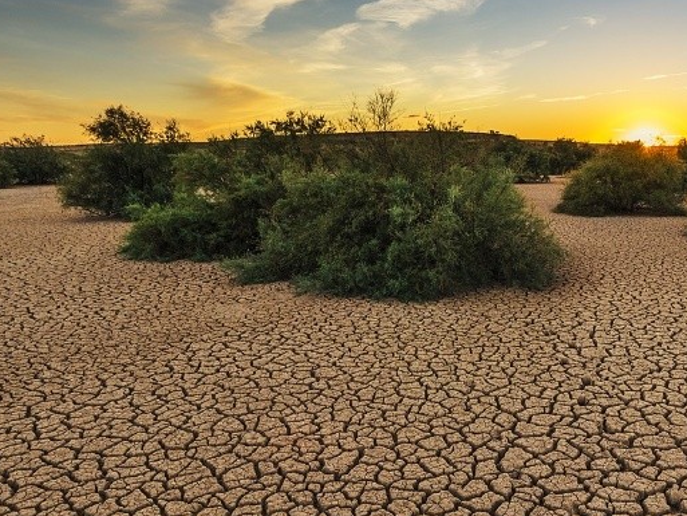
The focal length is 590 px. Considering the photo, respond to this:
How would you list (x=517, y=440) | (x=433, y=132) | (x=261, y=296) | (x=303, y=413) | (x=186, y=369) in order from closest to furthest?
(x=517, y=440)
(x=303, y=413)
(x=186, y=369)
(x=261, y=296)
(x=433, y=132)

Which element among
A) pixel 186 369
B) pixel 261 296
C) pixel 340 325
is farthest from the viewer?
pixel 261 296

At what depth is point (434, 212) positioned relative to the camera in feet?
29.8

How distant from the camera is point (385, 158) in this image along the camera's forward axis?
11.0m

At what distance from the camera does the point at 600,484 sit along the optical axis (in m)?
3.53

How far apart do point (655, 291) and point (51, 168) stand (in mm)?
33562

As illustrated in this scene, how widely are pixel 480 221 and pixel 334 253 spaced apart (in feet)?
7.62

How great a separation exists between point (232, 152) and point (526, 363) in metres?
10.5

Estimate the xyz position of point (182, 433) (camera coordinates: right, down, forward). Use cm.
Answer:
(-116, 136, 484)

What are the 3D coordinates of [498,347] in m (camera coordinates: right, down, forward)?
(1.72, 0.98, 6.22)

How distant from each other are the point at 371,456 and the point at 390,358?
1.98 meters

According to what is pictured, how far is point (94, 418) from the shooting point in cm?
525

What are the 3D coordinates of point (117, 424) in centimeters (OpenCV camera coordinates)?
(-170, 133, 511)

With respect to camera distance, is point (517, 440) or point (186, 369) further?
point (186, 369)

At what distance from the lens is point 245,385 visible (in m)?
5.71

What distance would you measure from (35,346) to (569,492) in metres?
5.95

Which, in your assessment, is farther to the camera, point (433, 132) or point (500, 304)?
point (433, 132)

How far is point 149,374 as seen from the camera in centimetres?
617

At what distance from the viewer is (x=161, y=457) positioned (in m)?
4.50

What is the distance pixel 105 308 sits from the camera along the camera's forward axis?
8.70 meters

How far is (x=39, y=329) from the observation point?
309 inches

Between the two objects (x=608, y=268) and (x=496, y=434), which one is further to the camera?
(x=608, y=268)

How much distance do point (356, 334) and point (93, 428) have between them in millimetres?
2869
